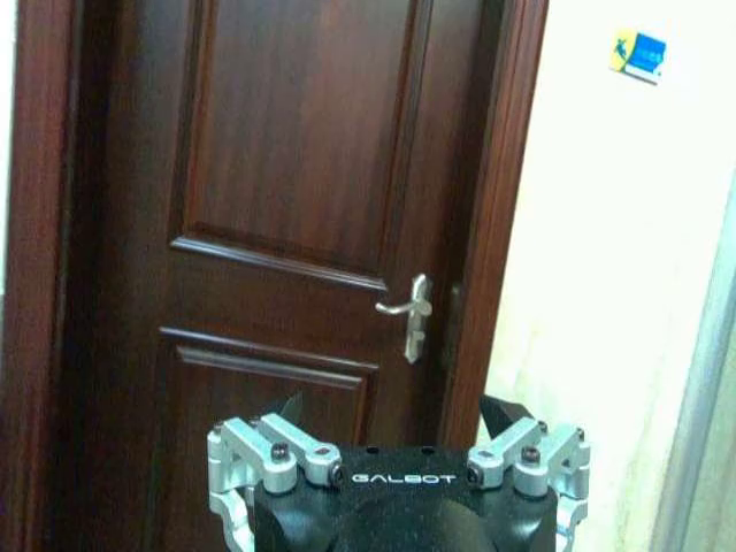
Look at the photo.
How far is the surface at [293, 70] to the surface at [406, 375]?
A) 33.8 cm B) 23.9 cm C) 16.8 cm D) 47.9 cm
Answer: D) 47.9 cm
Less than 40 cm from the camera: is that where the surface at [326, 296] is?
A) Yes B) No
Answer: B) No
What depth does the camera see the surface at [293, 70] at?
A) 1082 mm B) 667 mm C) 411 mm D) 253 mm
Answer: B) 667 mm
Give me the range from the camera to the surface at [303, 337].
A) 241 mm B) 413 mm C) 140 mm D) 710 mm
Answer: D) 710 mm
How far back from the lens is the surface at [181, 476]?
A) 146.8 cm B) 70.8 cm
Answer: B) 70.8 cm
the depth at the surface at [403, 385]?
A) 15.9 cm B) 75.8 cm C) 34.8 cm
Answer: B) 75.8 cm
